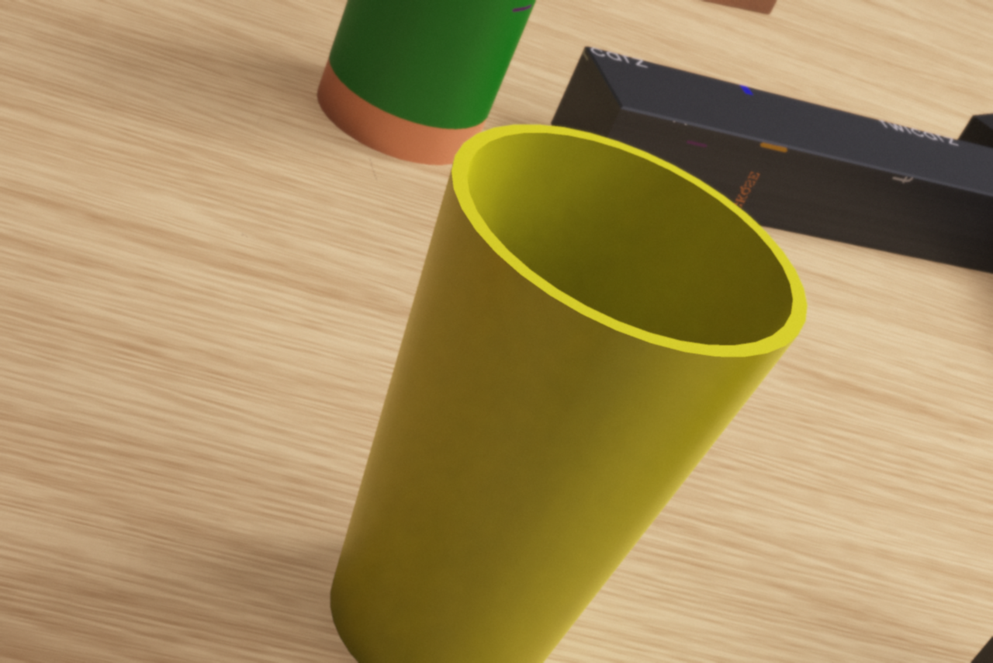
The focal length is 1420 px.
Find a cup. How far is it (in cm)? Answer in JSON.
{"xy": [551, 391], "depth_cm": 24.7}
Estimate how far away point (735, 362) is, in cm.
24.5
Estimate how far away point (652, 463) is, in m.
0.260
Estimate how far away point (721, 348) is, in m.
0.244
